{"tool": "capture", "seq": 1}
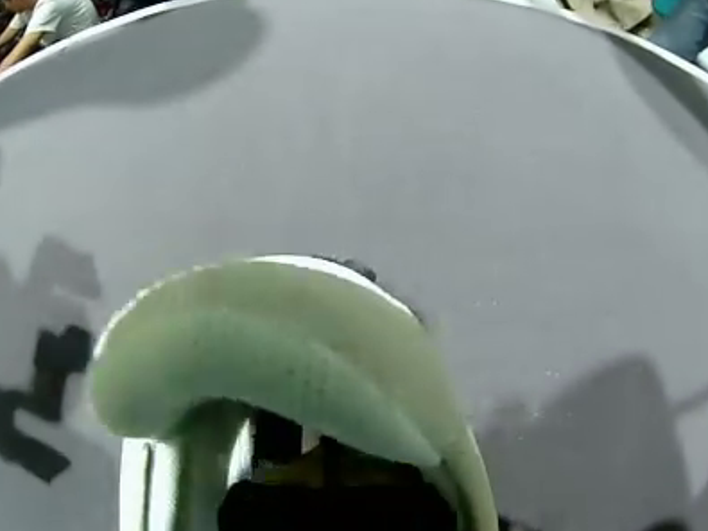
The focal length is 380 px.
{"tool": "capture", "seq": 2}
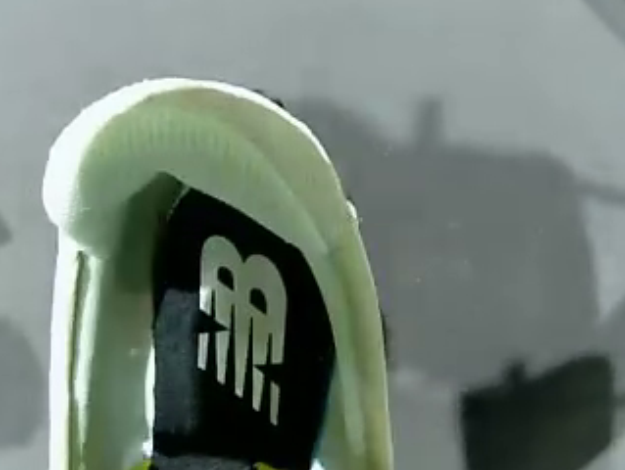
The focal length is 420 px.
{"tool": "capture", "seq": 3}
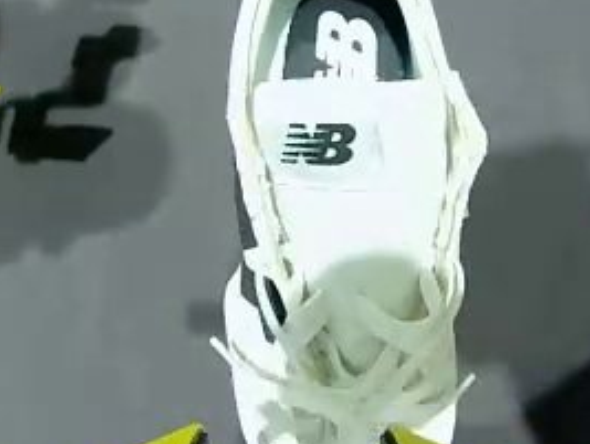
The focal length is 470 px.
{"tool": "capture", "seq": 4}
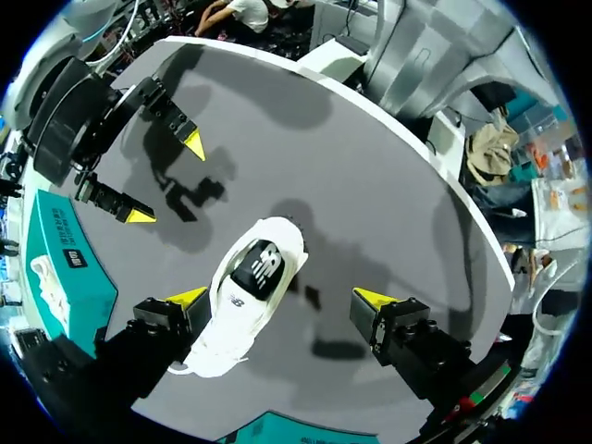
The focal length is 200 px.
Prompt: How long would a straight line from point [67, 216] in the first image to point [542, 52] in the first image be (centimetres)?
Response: 34.1cm

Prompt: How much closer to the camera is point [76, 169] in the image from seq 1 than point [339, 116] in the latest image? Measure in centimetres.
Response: 13.5cm

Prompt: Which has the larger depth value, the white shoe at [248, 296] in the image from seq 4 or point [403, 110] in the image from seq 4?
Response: point [403, 110] in the image from seq 4

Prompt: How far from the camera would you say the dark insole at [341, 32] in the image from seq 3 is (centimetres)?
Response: 20.8cm

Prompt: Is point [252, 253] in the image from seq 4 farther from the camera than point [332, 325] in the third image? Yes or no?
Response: yes

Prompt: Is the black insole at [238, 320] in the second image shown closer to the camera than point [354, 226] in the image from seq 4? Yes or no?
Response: yes

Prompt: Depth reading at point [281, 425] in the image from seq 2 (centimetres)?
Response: 12.1cm

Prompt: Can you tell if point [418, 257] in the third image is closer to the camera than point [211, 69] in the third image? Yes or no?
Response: yes

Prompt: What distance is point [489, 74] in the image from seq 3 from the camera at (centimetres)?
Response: 24.5cm

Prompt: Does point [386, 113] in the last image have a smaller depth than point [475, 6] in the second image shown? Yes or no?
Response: no

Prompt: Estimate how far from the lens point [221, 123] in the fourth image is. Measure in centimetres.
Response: 32.1cm

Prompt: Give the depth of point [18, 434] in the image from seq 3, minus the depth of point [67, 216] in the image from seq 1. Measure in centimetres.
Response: 6.6cm

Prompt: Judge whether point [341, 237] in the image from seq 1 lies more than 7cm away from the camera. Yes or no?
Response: yes

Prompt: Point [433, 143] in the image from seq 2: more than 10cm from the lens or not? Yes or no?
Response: yes

